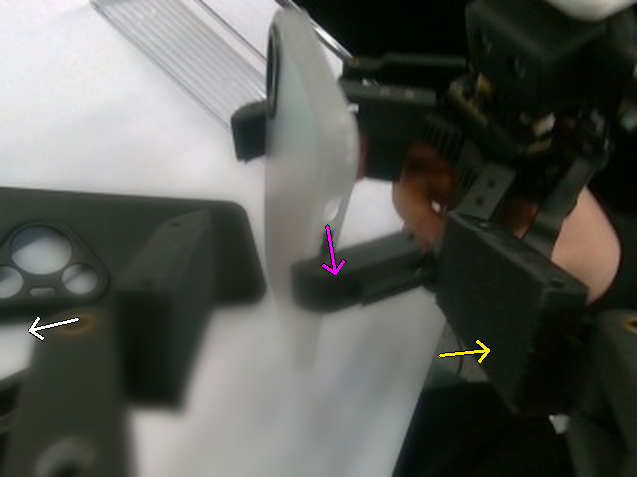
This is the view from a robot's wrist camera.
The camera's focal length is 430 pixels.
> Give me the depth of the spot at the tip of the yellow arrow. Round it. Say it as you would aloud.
Nine centimetres.
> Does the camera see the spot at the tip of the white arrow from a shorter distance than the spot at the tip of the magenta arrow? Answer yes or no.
No.
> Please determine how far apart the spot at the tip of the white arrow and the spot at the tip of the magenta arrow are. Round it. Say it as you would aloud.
Seventeen centimetres.
